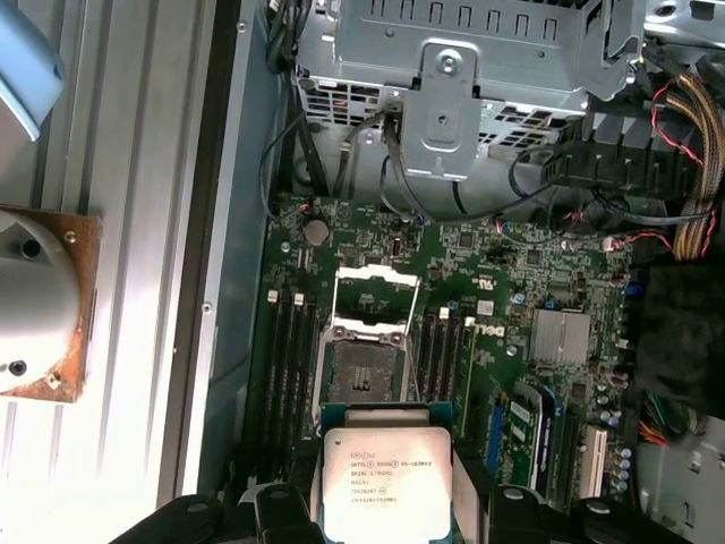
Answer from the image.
<question>Is it the point at [372, 25] or the cpu @ [385, 481] that's farther from the camera? Answer in a sentence.</question>
<answer>The point at [372, 25] is further away.</answer>
<question>Compare the depth of the point at [628, 516] and the point at [309, 146]. Which is farther? Answer in a sentence.</question>
<answer>That would be the point at [309, 146].</answer>
<question>Which object has the greater depth, the point at [284, 409] or the point at [421, 408]? Answer in a sentence.</question>
<answer>The point at [284, 409] is further away.</answer>
<question>What's the distance between the cpu @ [385, 481] and the point at [236, 489]? Use m. Tell me briefly.</question>
<answer>Looks like 0.247 m.</answer>
<question>depth from camera for the point at [236, 489]
Use m. Answer in a sentence.</question>
<answer>It's roughly 0.348 m from the lens.</answer>
<question>Compute the depth of the point at [497, 275] in camera coordinates. Use m. Answer in a sentence.</question>
<answer>It's 0.372 m away.</answer>
<question>What distance separates the point at [309, 146] from the point at [497, 275]? Use m. Tell me briefly.</question>
<answer>About 0.190 m apart.</answer>
<question>need distance the point at [284, 409] to the point at [372, 25]
Use m. Tell me briefly.</question>
<answer>About 0.288 m, straight-line.</answer>
